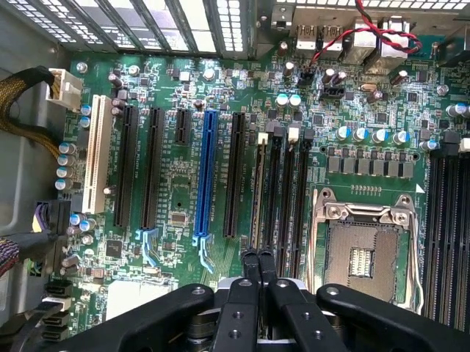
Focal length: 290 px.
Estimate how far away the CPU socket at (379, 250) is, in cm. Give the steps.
Physical size ≈ 7.2 cm
Edges: (312, 245), (417, 253)
Size in pixels = sqrt((417 - 312)^2 + (253 - 245)^2) = 105 px
Distance = focal length * physical size / size in pixels = 290 * 7.2 / 105 = 19.9 cm
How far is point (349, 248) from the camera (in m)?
0.205
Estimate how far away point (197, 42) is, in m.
0.201
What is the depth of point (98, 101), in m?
0.205
